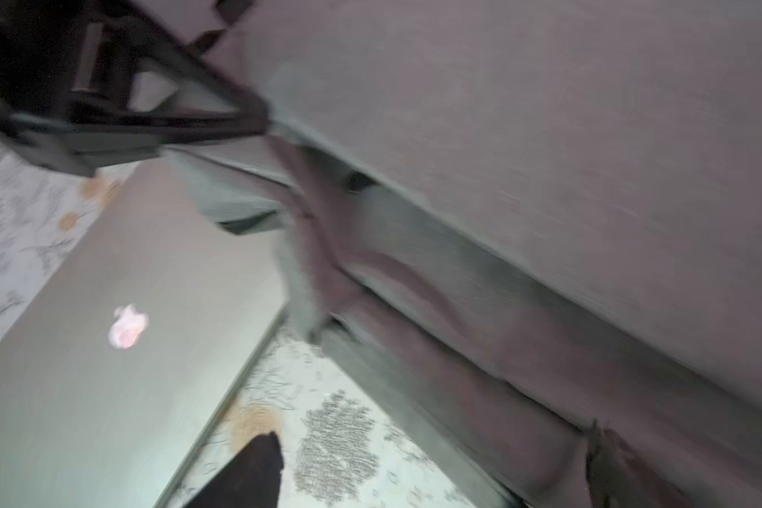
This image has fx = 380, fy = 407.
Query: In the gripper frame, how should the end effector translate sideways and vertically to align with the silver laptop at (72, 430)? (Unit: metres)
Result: Left 0.274m and down 0.158m.
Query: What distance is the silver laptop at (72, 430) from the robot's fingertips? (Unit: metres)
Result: Approx. 0.343m.
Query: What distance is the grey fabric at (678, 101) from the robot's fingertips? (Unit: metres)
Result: Approx. 0.174m.
